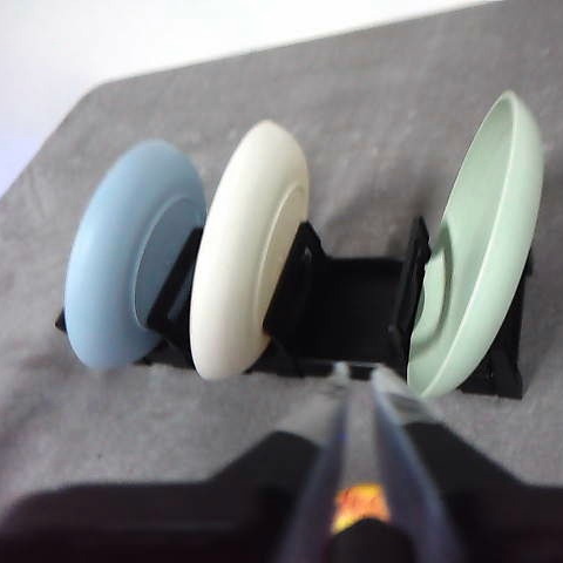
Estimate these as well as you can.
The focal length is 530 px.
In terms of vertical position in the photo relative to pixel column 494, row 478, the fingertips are further up.
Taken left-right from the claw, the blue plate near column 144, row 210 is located 0.17 metres to the left.
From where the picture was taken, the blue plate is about 0.41 metres away.
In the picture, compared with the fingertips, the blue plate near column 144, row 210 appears higher.
